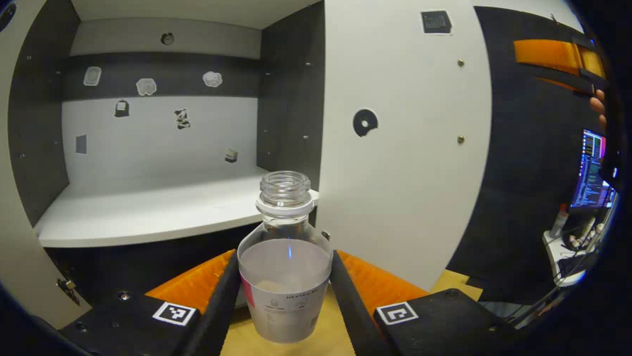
the spot at pixel x=128, y=235 distance from lens	188 millimeters
the smooth matt cabinet near x=166, y=208 distance from viewpoint	278 millimeters
the spot at pixel x=384, y=266 range from camera	302 millimeters
farther target (the spot at pixel x=461, y=152, the spot at pixel x=424, y=287)	the spot at pixel x=424, y=287
the spot at pixel x=186, y=282 depth (from camera)	94 millimeters
